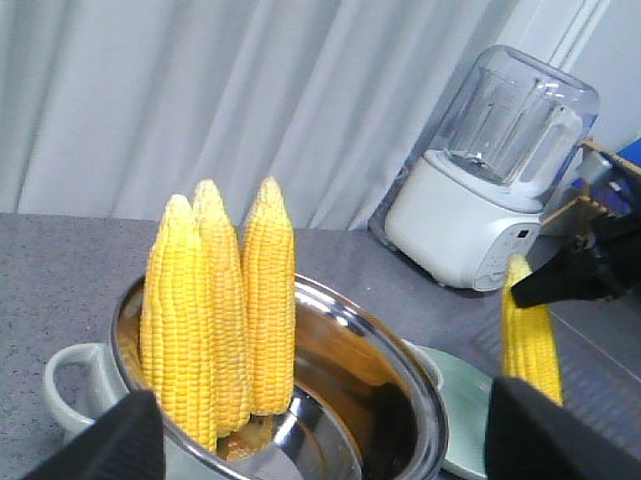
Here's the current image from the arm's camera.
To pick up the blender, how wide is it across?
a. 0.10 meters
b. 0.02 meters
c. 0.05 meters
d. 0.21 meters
d.
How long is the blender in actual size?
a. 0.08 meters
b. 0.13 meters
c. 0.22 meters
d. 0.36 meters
d.
